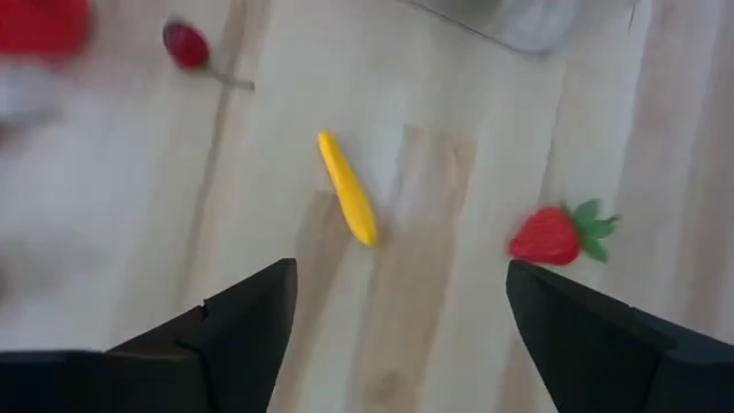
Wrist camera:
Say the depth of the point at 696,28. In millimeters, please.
229
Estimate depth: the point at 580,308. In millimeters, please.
75
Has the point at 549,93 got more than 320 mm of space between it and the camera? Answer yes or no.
no
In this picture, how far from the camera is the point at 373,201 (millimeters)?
211
